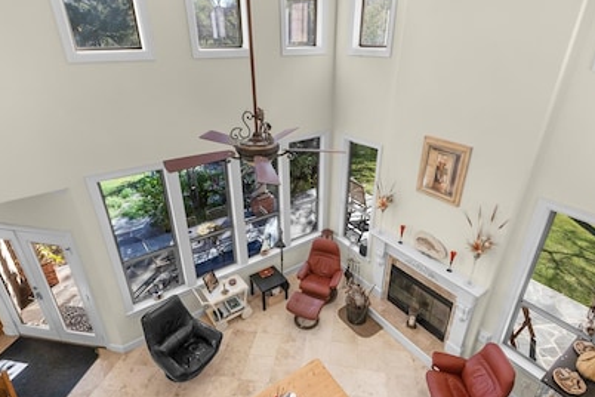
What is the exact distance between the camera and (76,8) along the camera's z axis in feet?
13.3

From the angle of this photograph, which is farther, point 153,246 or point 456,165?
point 153,246

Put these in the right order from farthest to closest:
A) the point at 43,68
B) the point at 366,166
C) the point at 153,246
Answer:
the point at 366,166 → the point at 153,246 → the point at 43,68

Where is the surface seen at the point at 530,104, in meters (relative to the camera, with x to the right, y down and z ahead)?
(2.43, -0.98, 3.80)

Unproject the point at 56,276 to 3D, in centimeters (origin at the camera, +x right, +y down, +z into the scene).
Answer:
(-357, 115, 566)

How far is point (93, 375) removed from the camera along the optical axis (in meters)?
5.44

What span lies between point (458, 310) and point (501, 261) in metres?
0.95

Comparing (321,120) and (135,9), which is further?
(321,120)

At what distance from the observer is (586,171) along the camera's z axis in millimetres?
3600

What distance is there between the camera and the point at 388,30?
5188 millimetres

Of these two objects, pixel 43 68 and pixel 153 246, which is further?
pixel 153 246

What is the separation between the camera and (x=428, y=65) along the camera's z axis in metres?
4.67

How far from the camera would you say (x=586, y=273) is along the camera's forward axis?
281 inches

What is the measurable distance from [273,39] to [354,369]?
16.2 feet

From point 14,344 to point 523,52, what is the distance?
8106 millimetres

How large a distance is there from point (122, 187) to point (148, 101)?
1224 millimetres

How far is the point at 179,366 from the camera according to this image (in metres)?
5.06

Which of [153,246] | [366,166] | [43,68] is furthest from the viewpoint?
[366,166]

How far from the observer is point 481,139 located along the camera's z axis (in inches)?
171

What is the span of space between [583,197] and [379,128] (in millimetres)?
2845

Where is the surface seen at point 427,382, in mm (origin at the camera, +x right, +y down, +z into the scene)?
(1699, 2399, 4813)

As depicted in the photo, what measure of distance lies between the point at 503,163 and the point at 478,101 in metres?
0.77

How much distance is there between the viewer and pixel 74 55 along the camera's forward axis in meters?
4.10
